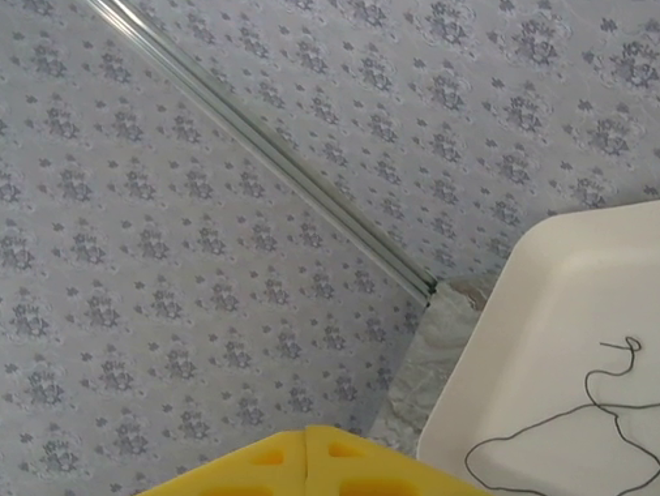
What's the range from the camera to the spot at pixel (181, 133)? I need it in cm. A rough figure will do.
~76 cm
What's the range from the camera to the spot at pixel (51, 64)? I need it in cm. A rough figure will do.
~67 cm
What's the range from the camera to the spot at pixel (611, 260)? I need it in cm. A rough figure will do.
~63 cm
